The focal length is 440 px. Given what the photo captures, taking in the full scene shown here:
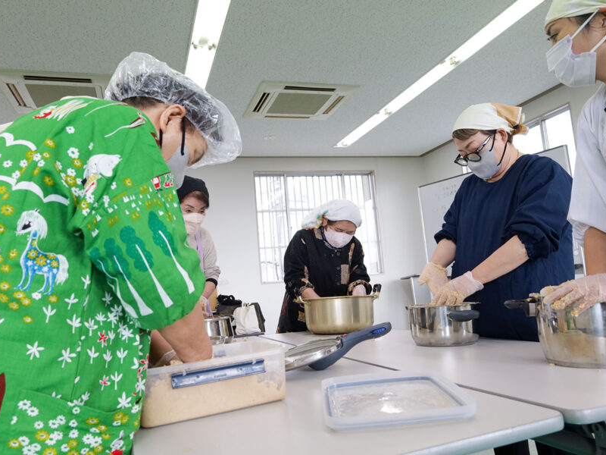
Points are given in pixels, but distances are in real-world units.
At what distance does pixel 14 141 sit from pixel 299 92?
12.2 feet

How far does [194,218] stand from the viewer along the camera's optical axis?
103 inches

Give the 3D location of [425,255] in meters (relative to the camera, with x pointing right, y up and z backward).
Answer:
(1.88, -0.44, -6.74)

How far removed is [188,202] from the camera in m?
2.58

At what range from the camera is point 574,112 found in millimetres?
4377

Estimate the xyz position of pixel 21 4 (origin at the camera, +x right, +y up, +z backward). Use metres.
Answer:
(-1.67, 1.32, -2.69)

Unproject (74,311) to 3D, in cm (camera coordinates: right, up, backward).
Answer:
(-32, -12, -64)

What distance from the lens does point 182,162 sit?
1.04 m

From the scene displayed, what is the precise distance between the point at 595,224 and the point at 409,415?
993mm

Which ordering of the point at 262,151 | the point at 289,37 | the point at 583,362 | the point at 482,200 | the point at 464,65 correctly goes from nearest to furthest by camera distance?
the point at 583,362, the point at 482,200, the point at 289,37, the point at 464,65, the point at 262,151

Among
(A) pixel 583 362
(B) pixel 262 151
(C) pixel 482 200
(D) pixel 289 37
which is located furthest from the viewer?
(B) pixel 262 151

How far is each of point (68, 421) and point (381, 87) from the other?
160 inches

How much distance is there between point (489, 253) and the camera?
5.66ft

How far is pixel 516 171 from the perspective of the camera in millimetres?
1719

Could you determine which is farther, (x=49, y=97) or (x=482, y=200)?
(x=49, y=97)

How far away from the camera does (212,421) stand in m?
0.80

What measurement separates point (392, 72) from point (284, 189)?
292 centimetres

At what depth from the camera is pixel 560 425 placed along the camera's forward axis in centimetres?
64

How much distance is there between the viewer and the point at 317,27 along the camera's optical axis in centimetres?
316

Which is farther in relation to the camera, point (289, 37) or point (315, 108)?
point (315, 108)

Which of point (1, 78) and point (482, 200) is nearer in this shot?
point (482, 200)

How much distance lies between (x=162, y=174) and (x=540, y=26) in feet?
11.8

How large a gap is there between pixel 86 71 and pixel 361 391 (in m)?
3.58
